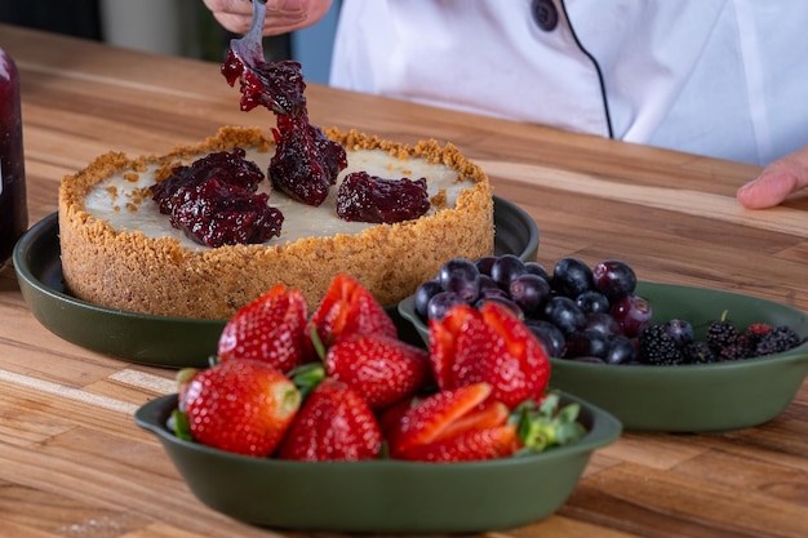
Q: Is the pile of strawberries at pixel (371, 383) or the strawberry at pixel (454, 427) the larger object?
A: pile of strawberries
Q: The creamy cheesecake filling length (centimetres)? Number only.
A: 20.3
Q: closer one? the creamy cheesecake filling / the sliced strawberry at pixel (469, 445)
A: sliced strawberry
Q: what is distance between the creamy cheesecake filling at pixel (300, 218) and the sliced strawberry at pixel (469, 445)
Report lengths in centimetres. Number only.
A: 28.8
